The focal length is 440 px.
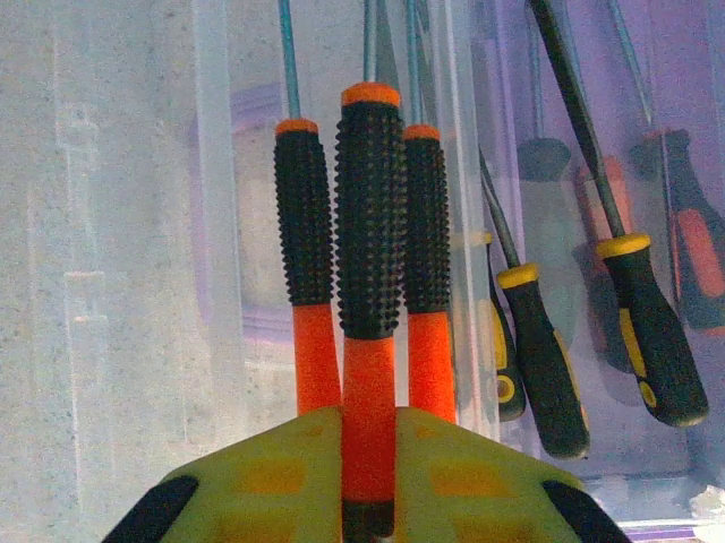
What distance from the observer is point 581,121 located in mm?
146

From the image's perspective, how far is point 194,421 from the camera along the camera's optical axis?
0.226 metres

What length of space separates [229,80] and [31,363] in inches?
7.15

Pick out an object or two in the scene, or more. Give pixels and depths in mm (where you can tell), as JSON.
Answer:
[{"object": "clear lid", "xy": [136, 283]}, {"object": "flanking orange screwdrivers", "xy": [304, 226], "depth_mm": 94}]

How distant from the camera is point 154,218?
0.230m

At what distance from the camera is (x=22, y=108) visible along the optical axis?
23.4 cm

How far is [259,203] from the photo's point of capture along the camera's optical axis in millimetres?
229

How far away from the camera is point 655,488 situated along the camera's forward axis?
0.453ft

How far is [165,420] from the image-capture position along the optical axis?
0.742 ft

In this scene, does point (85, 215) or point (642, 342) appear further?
point (85, 215)

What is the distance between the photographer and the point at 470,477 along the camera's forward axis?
65mm

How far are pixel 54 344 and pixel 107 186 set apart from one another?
8.8cm

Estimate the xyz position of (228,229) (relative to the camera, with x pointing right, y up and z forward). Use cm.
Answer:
(-7.0, 2.2, 22.8)

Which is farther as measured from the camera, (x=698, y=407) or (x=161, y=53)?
(x=161, y=53)

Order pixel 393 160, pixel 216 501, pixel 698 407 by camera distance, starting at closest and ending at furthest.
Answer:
1. pixel 216 501
2. pixel 393 160
3. pixel 698 407

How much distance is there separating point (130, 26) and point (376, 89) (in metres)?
0.223

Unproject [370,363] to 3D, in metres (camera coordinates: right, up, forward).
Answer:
(0.002, -0.017, 0.080)

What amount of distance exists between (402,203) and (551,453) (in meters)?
0.101
